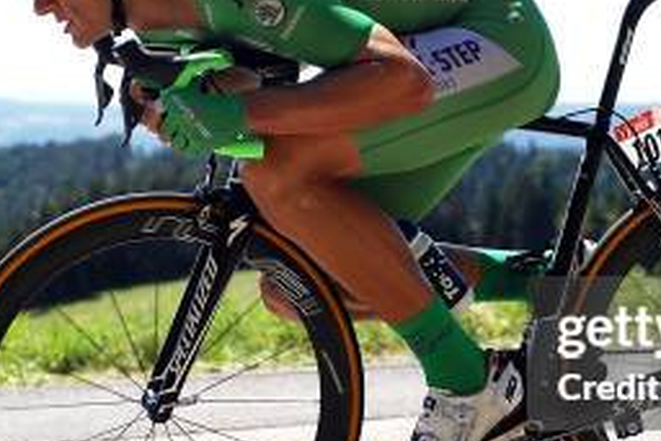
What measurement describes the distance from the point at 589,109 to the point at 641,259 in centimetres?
45

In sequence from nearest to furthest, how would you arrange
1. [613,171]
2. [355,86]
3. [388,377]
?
[355,86] → [613,171] → [388,377]

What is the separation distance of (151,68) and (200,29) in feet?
0.88

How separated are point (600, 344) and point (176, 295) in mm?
1179

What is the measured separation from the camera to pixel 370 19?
14.5 ft

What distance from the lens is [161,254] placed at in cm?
475

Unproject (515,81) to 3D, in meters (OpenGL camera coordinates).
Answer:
(0.50, 0.37, -4.81)

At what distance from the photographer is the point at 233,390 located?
26.5 ft

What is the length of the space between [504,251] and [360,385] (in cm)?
72

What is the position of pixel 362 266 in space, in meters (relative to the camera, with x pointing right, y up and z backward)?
(0.08, -0.12, -4.64)

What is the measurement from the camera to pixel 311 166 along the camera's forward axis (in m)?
4.56

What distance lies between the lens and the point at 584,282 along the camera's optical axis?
4986mm

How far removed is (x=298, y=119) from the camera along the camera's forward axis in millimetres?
4304

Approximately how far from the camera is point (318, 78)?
4336mm

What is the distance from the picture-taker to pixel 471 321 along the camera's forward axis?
10434 millimetres

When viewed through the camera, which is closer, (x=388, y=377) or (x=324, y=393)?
(x=324, y=393)

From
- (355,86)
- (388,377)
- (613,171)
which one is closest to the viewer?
(355,86)

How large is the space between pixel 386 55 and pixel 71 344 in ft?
16.8

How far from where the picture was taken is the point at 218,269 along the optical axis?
4.70 meters

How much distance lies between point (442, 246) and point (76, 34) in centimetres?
116

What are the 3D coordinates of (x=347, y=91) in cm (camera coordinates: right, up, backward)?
(4, 31, -432)

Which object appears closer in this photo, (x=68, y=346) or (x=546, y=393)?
(x=546, y=393)

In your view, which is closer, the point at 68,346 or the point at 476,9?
the point at 476,9
